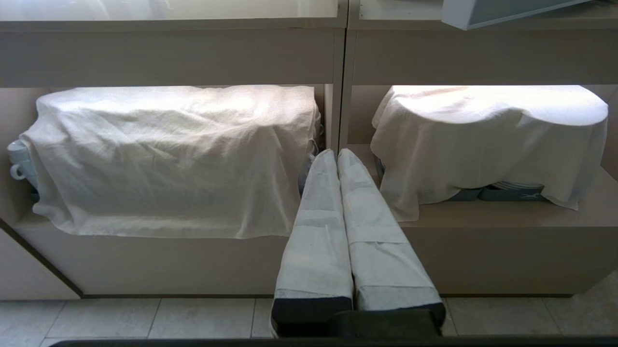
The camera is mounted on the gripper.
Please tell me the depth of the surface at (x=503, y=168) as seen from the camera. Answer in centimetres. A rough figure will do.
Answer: 77 centimetres
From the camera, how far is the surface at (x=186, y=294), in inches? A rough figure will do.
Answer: 42 inches
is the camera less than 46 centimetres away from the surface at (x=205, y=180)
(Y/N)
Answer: N
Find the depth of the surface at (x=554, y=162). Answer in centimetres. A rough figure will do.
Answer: 74 centimetres
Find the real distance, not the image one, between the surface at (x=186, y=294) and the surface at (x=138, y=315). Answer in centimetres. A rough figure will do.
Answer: 17 centimetres
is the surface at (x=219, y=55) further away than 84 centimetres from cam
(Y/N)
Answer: N
